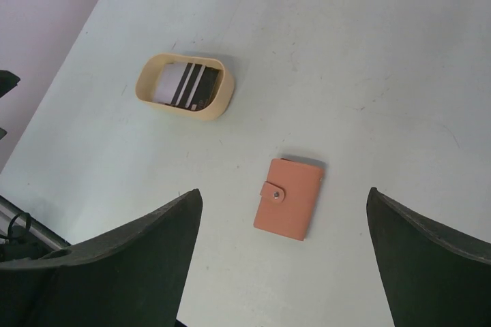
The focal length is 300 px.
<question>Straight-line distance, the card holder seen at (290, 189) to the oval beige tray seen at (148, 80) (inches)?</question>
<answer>14.2 in</answer>
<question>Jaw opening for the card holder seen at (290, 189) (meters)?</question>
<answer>Best guess: 0.081 m.</answer>
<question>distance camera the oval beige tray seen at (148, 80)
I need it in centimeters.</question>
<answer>Around 55.5 cm.</answer>
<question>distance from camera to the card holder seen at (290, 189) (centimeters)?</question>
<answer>Approximately 41.4 cm.</answer>
